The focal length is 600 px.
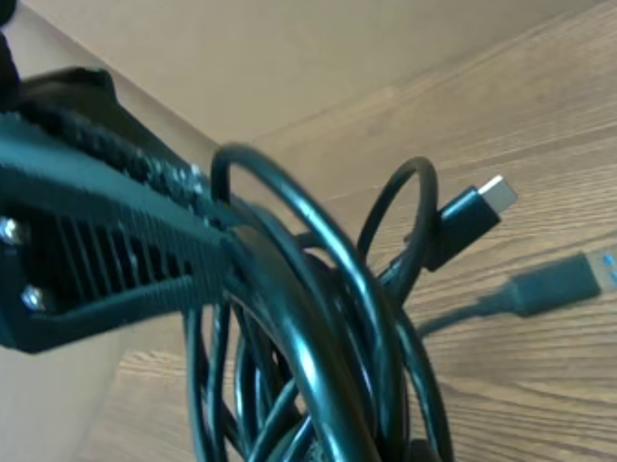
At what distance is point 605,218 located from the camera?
0.415 m

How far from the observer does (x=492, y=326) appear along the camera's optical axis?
44.8 cm

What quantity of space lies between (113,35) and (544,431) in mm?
799

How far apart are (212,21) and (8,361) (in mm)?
574

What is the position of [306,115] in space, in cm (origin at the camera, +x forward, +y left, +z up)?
(90.4, -0.1, 17.2)

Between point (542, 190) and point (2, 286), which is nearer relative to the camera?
point (2, 286)

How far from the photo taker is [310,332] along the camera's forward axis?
0.276 feet

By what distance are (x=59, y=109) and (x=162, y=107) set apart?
937 mm

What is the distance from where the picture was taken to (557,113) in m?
0.507

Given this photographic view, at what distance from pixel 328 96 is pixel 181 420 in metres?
0.466

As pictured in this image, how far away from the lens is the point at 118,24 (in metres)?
0.877

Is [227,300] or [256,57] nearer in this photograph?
[227,300]

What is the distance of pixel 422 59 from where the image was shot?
2.294 feet

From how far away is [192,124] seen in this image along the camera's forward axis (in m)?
1.073

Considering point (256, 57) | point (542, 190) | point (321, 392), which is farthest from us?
point (256, 57)

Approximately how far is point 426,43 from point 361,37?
78 mm

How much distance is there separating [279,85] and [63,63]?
378 mm

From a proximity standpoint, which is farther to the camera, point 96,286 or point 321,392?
point 96,286

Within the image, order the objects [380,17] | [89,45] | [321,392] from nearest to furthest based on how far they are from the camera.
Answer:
[321,392] → [380,17] → [89,45]

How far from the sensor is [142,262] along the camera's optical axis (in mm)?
164

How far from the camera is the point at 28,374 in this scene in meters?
0.948

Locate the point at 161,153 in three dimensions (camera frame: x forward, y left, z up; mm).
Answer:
(169, 39, 21)

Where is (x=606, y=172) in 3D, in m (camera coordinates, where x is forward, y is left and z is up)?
(0.433, -0.229, 0.046)
